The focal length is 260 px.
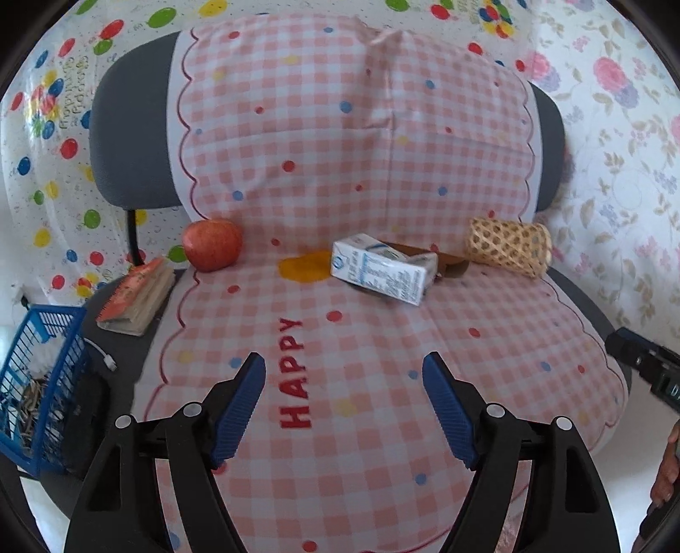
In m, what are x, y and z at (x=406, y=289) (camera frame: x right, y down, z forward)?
(0.063, 0.000, 0.254)

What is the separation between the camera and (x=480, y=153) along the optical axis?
317 millimetres

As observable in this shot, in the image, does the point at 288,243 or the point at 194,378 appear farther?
the point at 288,243

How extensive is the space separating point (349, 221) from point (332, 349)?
19.9 centimetres

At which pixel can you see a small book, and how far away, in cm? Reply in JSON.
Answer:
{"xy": [138, 298], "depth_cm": 22.2}

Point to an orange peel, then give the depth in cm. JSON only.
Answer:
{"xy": [304, 266], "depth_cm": 31.8}

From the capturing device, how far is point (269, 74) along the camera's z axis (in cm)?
22.0

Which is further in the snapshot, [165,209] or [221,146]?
[165,209]

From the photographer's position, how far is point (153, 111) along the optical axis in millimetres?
208

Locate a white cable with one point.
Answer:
(104, 355)

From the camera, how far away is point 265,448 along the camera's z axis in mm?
153

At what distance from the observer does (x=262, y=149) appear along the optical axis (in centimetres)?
26.8

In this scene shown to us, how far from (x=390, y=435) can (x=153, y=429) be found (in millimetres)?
150

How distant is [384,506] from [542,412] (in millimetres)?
174

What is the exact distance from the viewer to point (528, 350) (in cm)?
23.8

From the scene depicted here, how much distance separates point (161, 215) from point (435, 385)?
51.9 cm

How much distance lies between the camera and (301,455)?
0.15 meters

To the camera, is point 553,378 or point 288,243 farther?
point 288,243

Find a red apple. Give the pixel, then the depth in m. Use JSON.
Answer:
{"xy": [213, 245], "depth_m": 0.293}

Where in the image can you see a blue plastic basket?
[38, 383]

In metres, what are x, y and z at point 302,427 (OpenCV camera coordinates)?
(-0.028, 0.097, 0.167)

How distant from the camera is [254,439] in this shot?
0.16m
